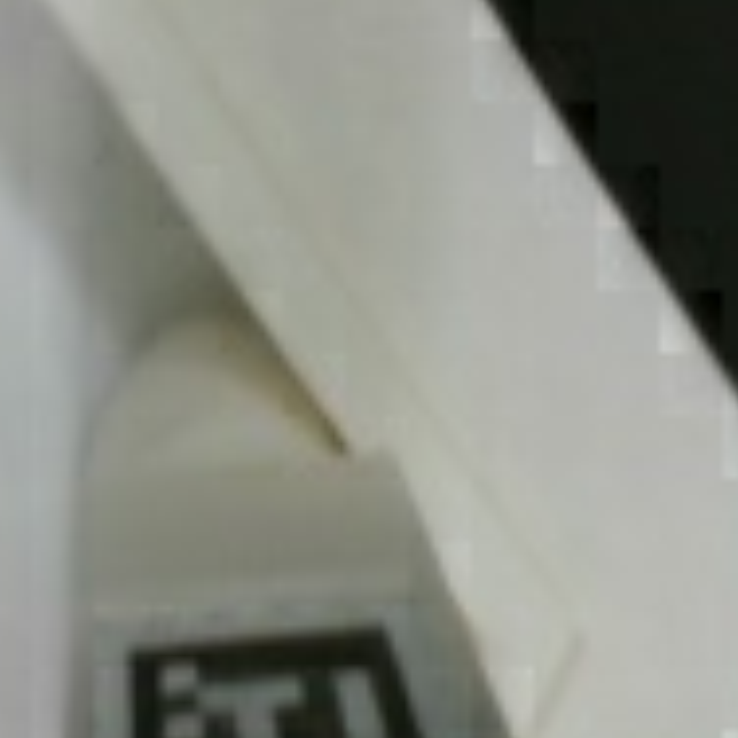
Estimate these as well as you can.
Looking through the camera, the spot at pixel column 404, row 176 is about 4.6 in away.
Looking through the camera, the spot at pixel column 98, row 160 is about 5.4 in away.
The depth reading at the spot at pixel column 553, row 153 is 4.7 in.
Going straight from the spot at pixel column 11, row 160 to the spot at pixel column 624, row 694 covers 2.9 in.
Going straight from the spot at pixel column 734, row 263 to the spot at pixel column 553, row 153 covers 1.8 in.
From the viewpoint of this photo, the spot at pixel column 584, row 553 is 5.0 in away.
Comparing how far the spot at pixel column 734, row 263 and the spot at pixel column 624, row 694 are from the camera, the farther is the spot at pixel column 734, row 263.
